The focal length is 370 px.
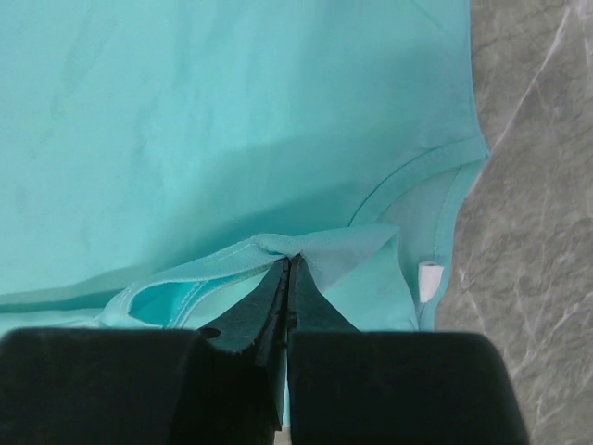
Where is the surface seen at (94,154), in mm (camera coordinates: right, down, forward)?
(-116, -37, 199)

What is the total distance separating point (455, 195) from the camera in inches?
9.35

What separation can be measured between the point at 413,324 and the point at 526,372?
12.1 centimetres

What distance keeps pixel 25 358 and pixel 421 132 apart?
224 millimetres

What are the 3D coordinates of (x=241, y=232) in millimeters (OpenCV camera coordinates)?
(-39, 7, 224)

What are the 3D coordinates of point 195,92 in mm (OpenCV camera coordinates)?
(-59, -70, 197)

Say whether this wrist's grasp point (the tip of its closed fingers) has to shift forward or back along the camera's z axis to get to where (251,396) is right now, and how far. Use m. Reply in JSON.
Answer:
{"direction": "back", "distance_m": 0.093}

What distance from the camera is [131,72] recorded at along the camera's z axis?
0.624 feet

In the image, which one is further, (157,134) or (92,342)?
(157,134)

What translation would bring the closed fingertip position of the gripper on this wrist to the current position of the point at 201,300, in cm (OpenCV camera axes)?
(-5.1, 2.5, 4.9)

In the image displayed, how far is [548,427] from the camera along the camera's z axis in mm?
314

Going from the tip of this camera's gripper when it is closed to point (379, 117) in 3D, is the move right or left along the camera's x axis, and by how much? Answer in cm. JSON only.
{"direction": "right", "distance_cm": 5.0}

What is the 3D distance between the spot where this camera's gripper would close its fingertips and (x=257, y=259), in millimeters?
20

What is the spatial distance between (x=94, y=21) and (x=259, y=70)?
85 mm

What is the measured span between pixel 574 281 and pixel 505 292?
0.190 ft

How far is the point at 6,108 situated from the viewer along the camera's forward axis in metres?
0.19

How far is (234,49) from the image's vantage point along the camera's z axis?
19.4 cm

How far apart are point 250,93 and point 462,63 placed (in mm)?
127

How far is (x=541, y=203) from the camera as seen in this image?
0.817ft

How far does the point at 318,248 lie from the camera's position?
0.508 ft

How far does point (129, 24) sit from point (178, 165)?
2.94 inches

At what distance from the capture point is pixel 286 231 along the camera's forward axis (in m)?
0.23

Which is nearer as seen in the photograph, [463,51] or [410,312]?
[463,51]

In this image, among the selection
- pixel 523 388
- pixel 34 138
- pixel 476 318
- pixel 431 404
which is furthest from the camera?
pixel 523 388

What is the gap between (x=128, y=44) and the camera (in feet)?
0.61

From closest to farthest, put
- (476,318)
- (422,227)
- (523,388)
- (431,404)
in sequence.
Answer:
(431,404) < (422,227) < (476,318) < (523,388)

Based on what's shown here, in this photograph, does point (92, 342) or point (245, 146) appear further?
point (245, 146)
